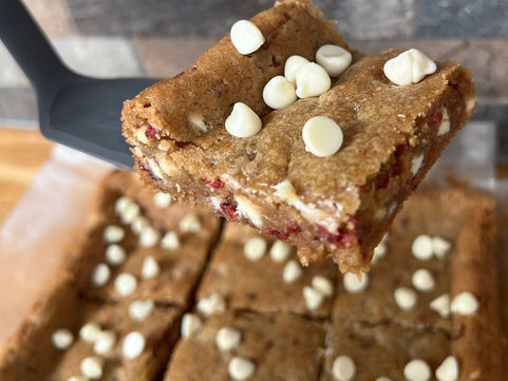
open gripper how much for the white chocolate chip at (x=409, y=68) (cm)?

0.9 cm

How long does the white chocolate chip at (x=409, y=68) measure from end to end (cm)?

1.3 cm

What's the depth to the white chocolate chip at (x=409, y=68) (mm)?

228 mm

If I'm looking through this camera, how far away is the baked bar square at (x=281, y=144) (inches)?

8.8 in

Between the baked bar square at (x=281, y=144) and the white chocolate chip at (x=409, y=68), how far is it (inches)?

1.5 in

